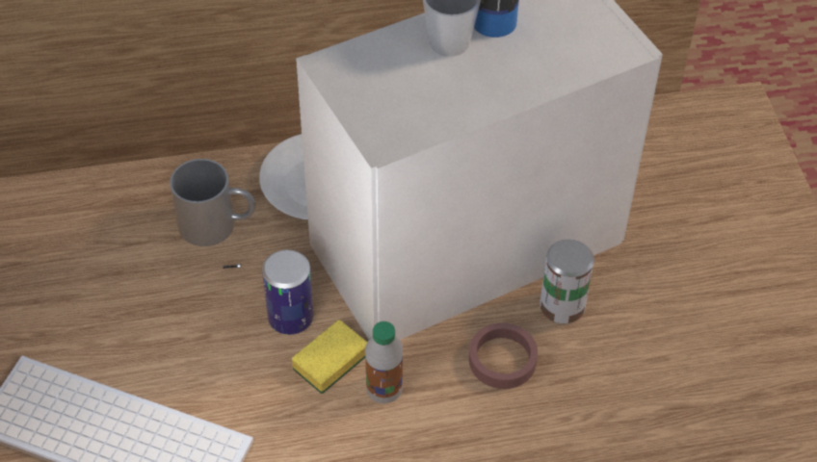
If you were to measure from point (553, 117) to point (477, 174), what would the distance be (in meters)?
0.12

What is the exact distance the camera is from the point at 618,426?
194.4 cm

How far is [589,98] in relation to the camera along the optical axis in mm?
1825

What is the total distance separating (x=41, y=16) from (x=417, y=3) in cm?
64.4

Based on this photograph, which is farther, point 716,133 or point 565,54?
point 716,133

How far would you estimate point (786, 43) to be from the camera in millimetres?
3619

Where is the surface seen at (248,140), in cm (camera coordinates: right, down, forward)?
(-30.5, -17.3, 269.8)

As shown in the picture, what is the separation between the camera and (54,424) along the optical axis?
1921 millimetres

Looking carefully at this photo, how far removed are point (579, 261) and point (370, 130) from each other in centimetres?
39.3

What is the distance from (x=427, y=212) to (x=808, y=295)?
0.63 m

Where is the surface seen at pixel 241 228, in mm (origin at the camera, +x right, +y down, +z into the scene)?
(-254, -4, 2153)

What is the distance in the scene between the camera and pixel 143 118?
2604mm

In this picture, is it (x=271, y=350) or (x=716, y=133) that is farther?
(x=716, y=133)

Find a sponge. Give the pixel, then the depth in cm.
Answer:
(329, 356), 197.6 cm

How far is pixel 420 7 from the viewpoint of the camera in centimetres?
251.1

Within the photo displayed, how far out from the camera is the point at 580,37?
1859 mm

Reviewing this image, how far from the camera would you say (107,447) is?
1.90m

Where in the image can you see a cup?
(450,24)

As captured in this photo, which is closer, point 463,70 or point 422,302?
point 463,70
